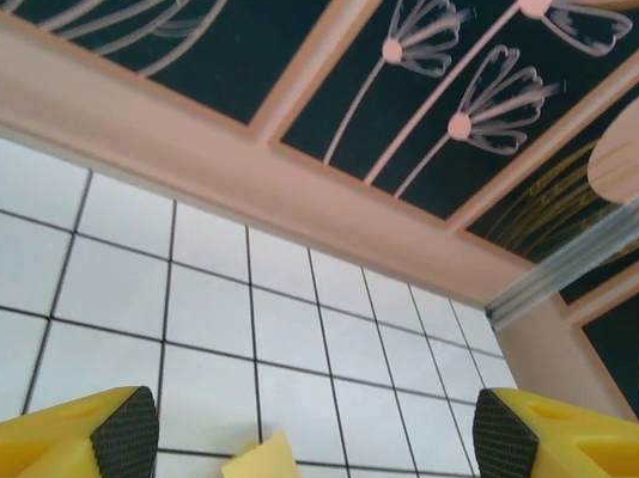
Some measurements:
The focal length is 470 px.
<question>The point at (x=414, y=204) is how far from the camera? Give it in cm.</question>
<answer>70.4</answer>
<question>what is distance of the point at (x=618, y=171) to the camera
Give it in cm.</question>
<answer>72.4</answer>
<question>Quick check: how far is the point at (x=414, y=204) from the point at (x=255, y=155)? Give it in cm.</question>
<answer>25.2</answer>
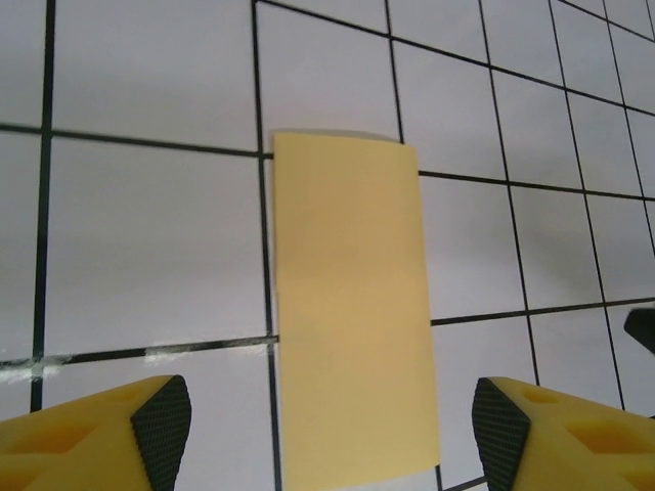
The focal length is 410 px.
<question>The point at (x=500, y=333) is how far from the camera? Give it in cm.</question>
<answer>28.2</answer>
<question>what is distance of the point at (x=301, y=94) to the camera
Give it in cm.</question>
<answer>24.2</answer>
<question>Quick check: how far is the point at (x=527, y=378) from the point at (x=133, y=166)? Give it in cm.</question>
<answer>28.6</answer>
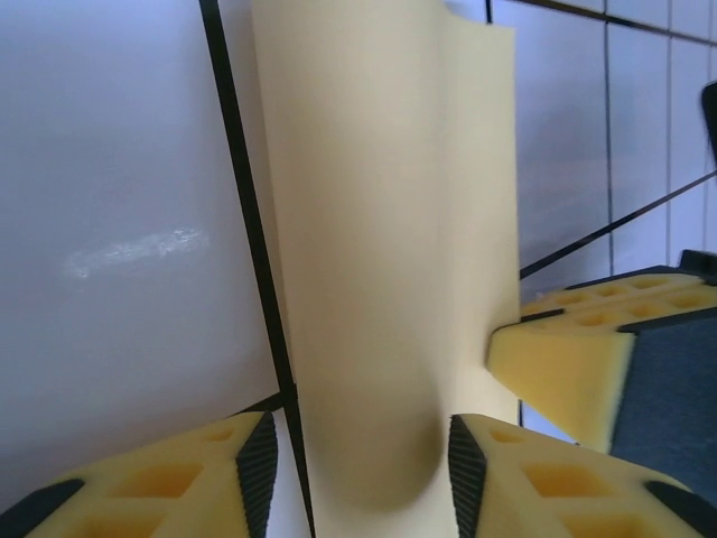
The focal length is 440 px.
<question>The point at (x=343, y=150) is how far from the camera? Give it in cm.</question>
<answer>8.3</answer>
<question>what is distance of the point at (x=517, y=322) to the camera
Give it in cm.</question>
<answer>14.3</answer>
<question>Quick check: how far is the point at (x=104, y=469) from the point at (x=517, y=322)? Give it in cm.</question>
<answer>11.9</answer>
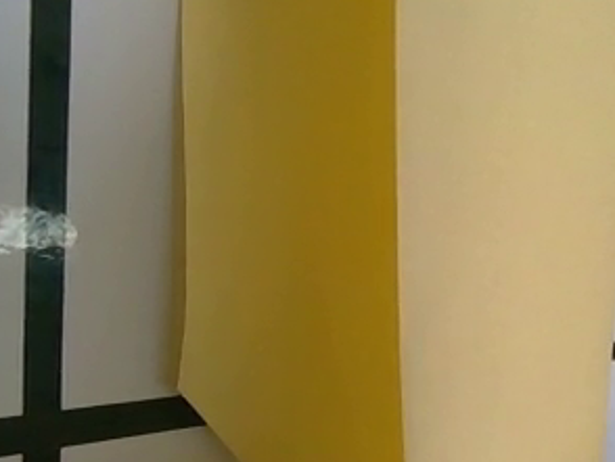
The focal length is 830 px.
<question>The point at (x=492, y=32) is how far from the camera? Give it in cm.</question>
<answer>12.2</answer>
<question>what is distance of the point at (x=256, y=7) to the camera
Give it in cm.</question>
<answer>9.1</answer>
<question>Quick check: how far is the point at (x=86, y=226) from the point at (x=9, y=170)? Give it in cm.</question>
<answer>0.9</answer>
